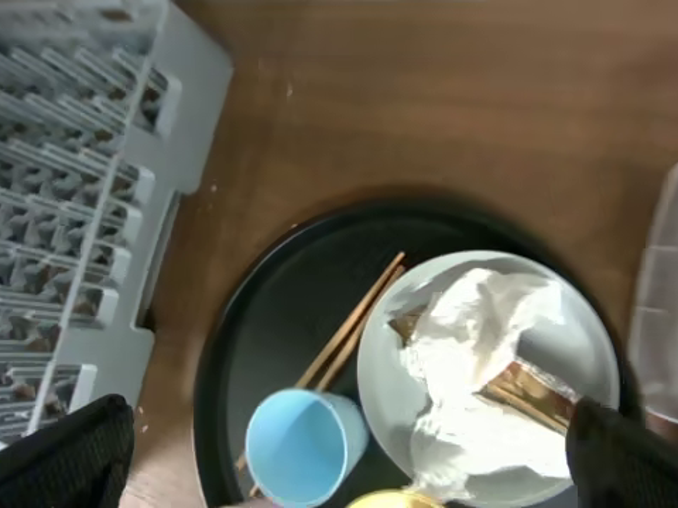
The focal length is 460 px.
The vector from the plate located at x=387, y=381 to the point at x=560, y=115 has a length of 26.7 centimetres.
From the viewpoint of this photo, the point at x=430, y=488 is 33.7 centimetres away.
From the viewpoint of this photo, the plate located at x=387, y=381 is 38.0 centimetres away.
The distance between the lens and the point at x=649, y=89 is 36.0 centimetres.
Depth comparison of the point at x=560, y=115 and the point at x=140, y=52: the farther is the point at x=140, y=52.
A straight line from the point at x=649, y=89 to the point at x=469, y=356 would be 25.9 centimetres long.
